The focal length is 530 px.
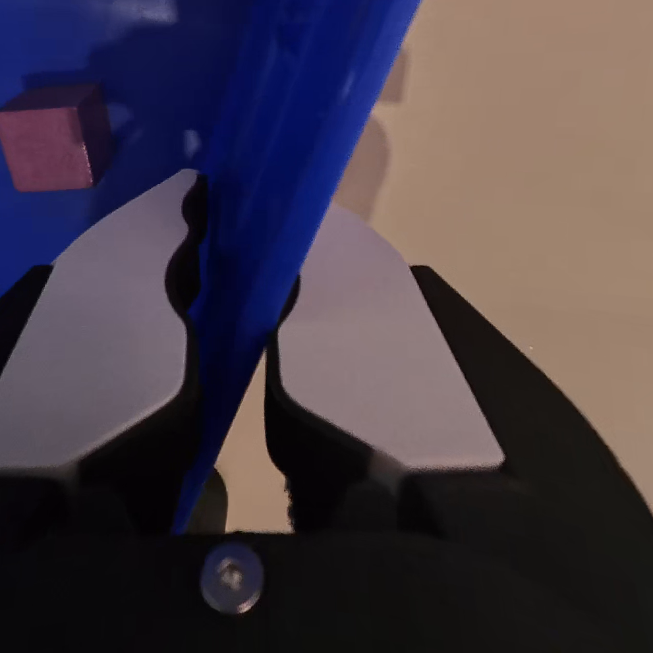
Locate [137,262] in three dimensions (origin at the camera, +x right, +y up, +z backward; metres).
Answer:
(-0.035, 0.012, -0.093)

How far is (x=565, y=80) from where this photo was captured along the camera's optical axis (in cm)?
16.4

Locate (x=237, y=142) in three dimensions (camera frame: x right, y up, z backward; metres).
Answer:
(-0.022, 0.047, -0.125)

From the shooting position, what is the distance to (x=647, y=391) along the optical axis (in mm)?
255

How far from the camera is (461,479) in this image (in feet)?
0.235

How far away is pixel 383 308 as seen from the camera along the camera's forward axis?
91 mm

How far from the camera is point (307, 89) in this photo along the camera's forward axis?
0.084 metres

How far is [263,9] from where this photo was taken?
0.124 m

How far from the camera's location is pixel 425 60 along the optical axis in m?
0.155

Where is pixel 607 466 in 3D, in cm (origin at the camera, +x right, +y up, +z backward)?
(3.2, -1.5, -7.6)

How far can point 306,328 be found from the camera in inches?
3.38

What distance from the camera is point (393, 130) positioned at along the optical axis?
16.9cm
